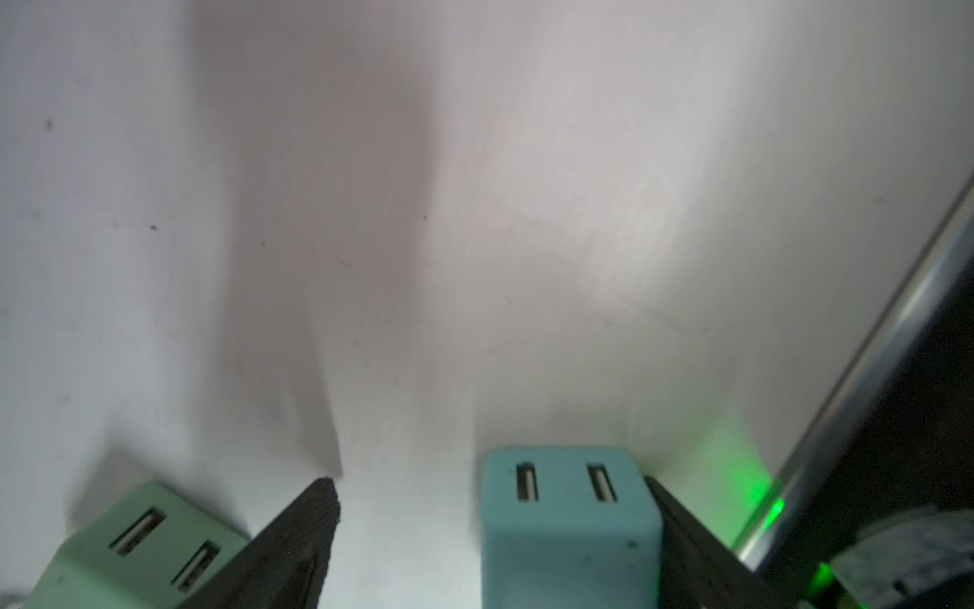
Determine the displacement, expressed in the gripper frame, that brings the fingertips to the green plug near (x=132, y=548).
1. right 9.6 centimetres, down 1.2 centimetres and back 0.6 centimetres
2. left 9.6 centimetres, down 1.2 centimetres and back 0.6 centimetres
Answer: 2
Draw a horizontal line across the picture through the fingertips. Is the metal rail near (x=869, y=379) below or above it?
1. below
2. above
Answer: 2
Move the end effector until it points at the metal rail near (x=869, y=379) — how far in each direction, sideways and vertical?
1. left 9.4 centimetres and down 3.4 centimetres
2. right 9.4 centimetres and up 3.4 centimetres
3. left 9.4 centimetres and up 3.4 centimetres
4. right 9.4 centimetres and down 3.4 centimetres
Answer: 2
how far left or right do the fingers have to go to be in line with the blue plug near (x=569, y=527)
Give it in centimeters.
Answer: Right 1.9 centimetres.
